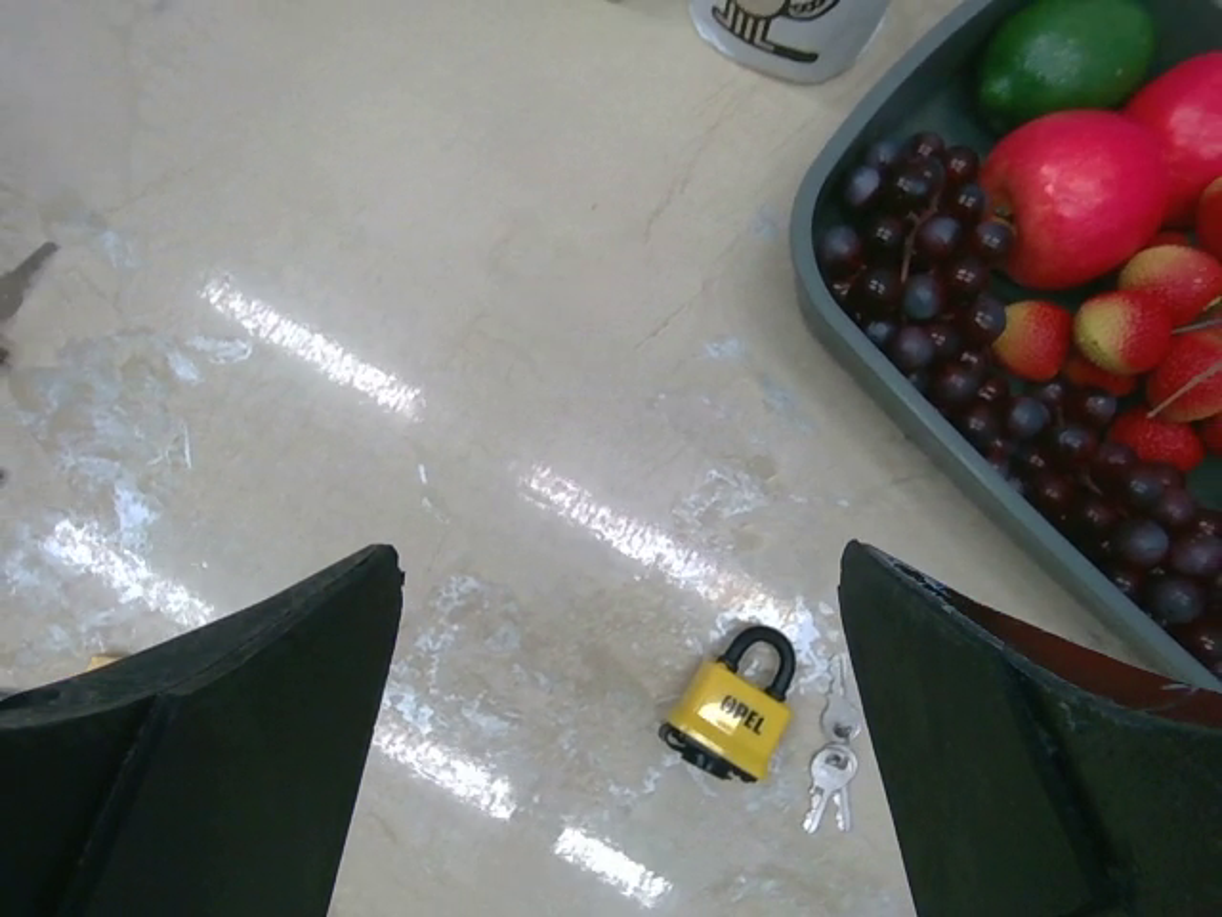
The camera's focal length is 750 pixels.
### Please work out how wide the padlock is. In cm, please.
About 5 centimeters

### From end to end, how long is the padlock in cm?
About 7 centimeters

